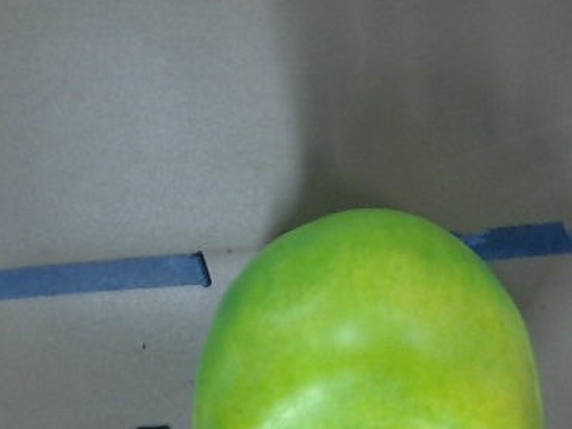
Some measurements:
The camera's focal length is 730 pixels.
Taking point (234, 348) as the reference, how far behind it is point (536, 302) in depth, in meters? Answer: 0.050
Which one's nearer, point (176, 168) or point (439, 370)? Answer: point (439, 370)
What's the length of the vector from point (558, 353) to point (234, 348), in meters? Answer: 0.106
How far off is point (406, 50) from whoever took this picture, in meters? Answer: 0.182
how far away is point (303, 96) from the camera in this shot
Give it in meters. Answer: 0.189
